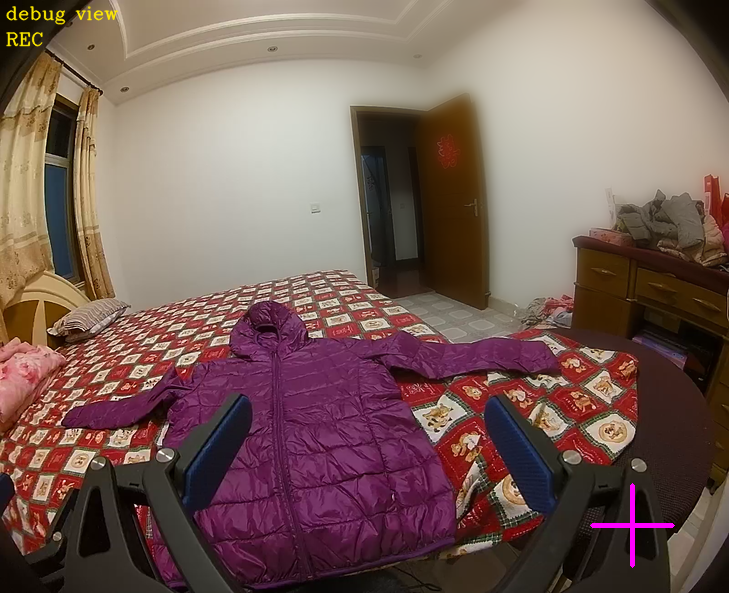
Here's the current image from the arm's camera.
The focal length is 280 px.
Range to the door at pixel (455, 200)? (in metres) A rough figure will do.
2.6
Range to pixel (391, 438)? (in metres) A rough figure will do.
0.4
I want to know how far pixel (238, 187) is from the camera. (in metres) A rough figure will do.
2.3
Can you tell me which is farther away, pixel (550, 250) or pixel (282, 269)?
pixel (282, 269)
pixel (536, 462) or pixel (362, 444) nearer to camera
pixel (536, 462)
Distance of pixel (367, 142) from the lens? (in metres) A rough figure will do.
3.2
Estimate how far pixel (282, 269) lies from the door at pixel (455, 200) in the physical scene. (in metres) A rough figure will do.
1.9
